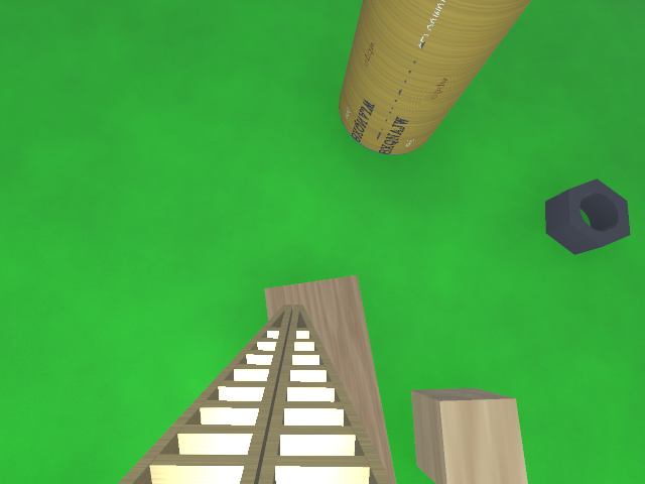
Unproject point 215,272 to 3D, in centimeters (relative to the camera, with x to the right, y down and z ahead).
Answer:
(-6.0, 1.7, 20.0)

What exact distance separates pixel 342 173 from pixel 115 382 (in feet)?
0.555

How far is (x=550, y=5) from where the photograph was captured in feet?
0.929

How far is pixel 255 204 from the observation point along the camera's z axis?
0.699ft

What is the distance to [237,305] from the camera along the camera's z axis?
19.7cm

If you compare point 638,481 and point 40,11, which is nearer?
point 638,481

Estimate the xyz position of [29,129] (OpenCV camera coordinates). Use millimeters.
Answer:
(-172, -66, 210)

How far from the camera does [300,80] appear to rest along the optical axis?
0.239 metres

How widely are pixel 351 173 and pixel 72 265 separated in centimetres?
16.6

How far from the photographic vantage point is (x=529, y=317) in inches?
8.42

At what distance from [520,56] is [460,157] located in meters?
0.103

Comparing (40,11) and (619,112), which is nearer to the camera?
(40,11)

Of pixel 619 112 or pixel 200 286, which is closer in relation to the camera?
pixel 200 286

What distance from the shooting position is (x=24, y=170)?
0.666 ft

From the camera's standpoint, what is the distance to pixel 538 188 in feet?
0.781

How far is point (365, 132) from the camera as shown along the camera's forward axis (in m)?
0.214

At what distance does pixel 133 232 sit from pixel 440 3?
0.603 feet
